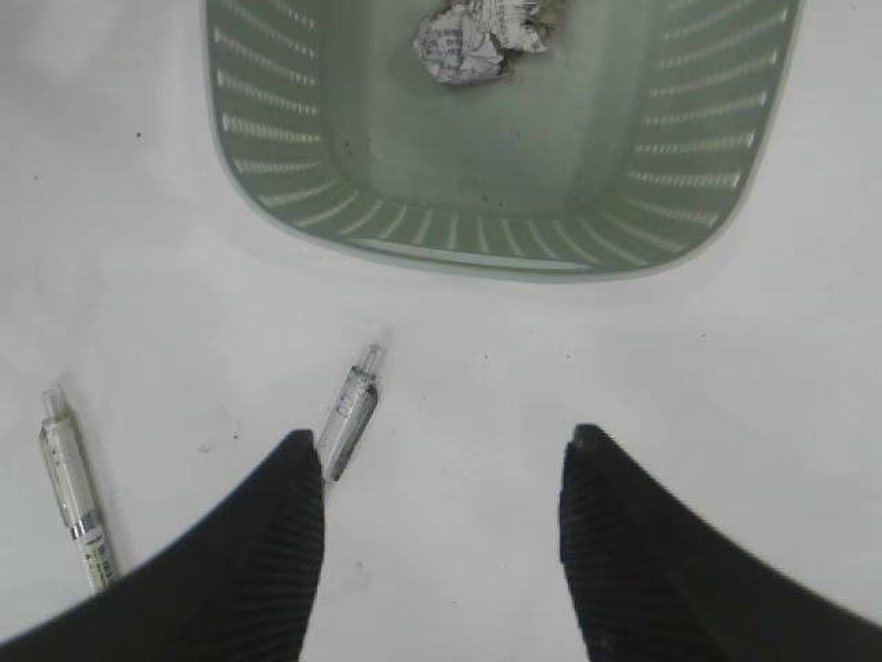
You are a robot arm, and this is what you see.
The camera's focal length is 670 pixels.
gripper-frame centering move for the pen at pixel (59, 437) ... Left: 15 centimeters and down: 9 centimeters
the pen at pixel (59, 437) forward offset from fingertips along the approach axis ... 14 centimeters
